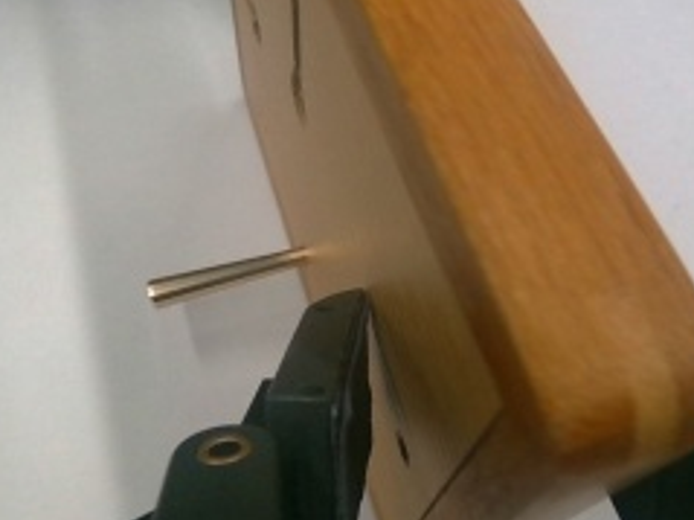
Does the spot at (x=233, y=509) or the spot at (x=158, y=18) sit farther from the camera?
the spot at (x=158, y=18)
Locate the brass pin and estimate the distance from the camera (metres). Not visible? Then just say 'missing'.
(x=227, y=274), 0.18m
how far the spot at (x=396, y=204) from the wooden block near (x=503, y=219)
Round it. Not visible? Then just say 'missing'.
0.02m
Does the spot at (x=678, y=47) appear closer to the camera than the spot at (x=393, y=350) in this picture? (yes/no)
no
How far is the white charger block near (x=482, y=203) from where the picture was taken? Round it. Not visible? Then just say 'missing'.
missing
